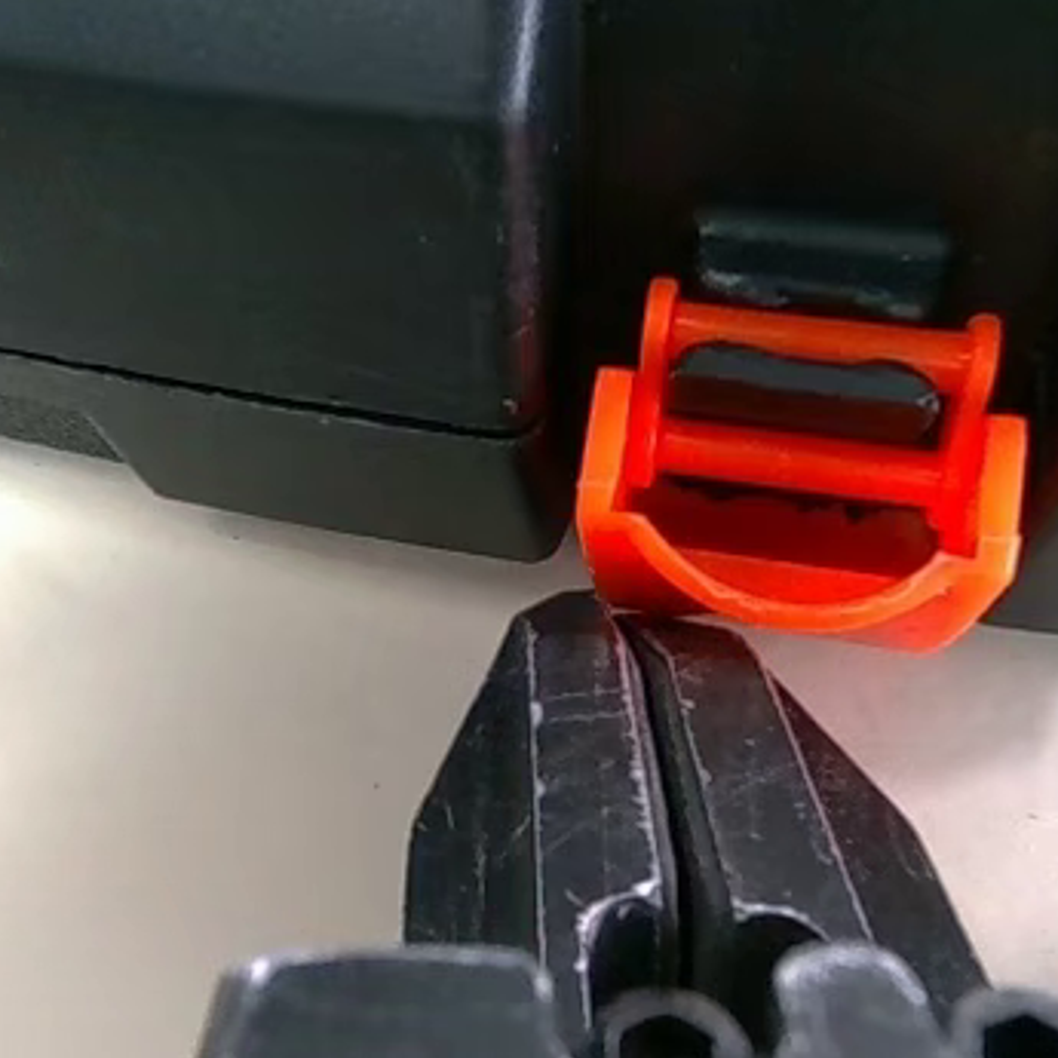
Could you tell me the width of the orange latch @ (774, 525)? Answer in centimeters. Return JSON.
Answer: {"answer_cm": 2.8}
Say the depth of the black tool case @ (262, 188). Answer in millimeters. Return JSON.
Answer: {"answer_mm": 72}
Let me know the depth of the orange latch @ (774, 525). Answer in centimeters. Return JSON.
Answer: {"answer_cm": 8.4}
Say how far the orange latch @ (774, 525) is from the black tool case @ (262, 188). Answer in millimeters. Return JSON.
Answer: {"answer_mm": 40}
